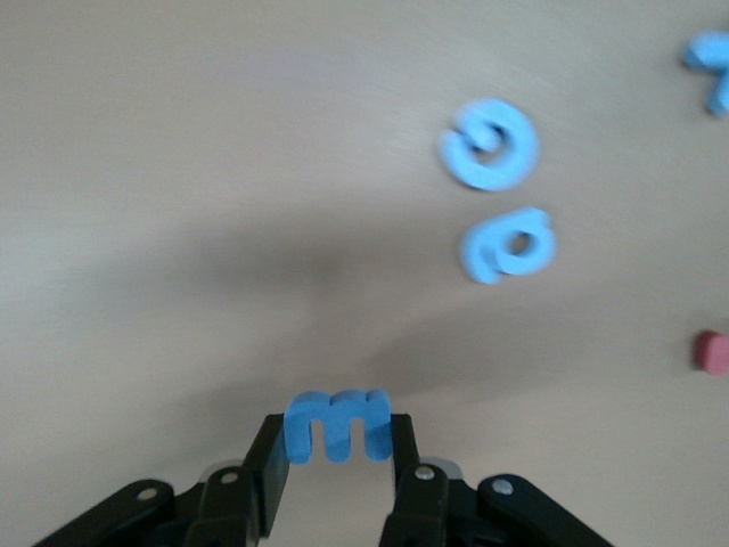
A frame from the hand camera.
[request] For a two-finger grasp, how wide is the blue curled letter at pixel (490, 124)? Roughly is fine. Say it as you would aloud.
[reply] three centimetres
[request] Can you tell how far the blue curled letter at pixel (490, 124) is from the camera? Roughly is fine. Say it as you would aloud.
[reply] sixteen centimetres
